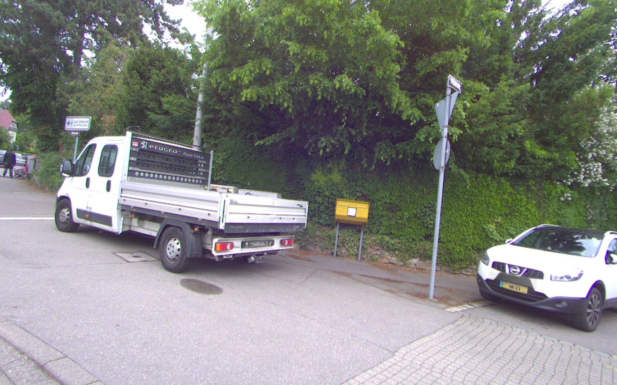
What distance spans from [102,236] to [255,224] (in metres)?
4.52

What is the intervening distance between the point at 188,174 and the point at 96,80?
32.1ft

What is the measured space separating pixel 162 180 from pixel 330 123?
4071mm

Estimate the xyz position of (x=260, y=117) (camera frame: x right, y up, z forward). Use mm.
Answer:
(-1250, 1893, 9009)

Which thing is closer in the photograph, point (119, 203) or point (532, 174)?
point (119, 203)

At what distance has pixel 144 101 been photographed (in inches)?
410

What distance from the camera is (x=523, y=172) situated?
8805mm

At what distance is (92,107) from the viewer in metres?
13.2

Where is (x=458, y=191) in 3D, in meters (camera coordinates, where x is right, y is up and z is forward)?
(3.88, 0.03, 8.70)

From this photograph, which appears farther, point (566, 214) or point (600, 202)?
point (600, 202)

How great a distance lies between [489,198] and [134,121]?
35.8 ft

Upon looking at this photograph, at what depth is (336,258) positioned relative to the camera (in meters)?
8.82

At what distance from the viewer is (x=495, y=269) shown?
5.93m

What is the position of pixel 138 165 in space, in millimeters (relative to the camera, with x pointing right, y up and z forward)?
(-3335, 515, 6794)

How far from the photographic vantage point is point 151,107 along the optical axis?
10439 millimetres

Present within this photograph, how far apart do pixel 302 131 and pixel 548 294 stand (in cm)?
586

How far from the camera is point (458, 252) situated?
876cm

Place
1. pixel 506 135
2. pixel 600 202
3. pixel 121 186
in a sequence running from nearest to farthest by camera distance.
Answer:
pixel 121 186 < pixel 506 135 < pixel 600 202

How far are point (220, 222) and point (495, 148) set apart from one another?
7497 mm

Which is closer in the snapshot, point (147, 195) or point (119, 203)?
point (147, 195)

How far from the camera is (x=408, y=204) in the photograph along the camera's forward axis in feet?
28.9

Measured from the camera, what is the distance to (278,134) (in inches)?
318

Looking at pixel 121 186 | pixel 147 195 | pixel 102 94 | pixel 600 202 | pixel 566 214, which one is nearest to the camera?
pixel 147 195
